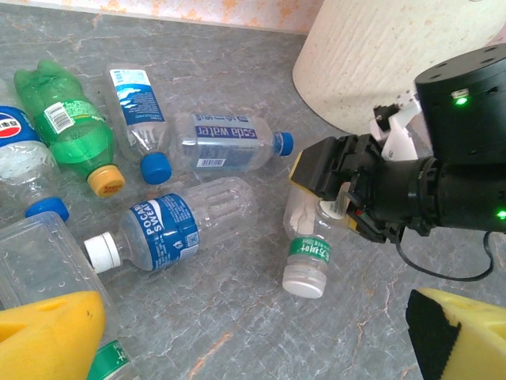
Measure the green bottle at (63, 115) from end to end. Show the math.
Physical size ≈ 15.2 cm
Edge pixels: (33, 70), (116, 192)
Size in pixels = √((116 - 33)² + (192 - 70)²) = 148 px
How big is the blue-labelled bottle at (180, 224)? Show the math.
Physical size ≈ 15.7 cm
Edge pixels: (89, 256), (254, 199)
Size in pixels = √((254 - 89)² + (256 - 199)²) = 175 px
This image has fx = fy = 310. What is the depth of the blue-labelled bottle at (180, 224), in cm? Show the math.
Depth = focal length · physical size / size in pixels = 310 · 15.7 / 175 = 27.8 cm
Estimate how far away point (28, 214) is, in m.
0.263
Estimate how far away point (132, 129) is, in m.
0.323
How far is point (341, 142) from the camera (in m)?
0.295
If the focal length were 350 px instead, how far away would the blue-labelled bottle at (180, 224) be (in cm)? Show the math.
Depth = focal length · physical size / size in pixels = 350 · 15.7 / 175 = 31.4 cm
